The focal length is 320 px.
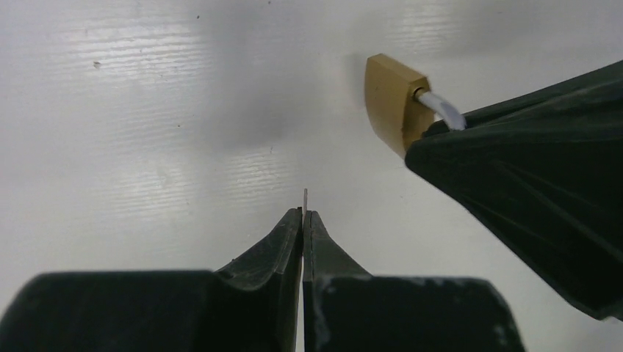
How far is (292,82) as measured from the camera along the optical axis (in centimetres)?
19.7

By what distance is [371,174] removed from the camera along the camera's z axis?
23.6 cm

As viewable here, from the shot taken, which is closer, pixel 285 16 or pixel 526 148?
pixel 526 148

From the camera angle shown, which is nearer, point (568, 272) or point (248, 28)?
point (568, 272)

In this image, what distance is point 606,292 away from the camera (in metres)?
0.09

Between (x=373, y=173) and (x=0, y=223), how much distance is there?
235 mm

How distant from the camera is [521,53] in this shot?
229 mm

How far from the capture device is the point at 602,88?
0.266ft

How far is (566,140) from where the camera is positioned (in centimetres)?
8.3

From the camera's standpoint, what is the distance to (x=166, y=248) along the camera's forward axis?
0.22 meters

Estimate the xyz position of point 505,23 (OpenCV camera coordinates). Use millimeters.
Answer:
(130, -108, 217)

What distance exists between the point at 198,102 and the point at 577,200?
0.592 feet

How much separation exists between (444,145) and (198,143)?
0.472 ft

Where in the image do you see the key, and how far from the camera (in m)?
(305,195), 0.228 m

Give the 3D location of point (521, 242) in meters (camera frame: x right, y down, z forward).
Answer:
(0.067, 0.020, 0.103)

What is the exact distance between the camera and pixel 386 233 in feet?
0.85

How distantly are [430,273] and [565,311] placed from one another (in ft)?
0.72
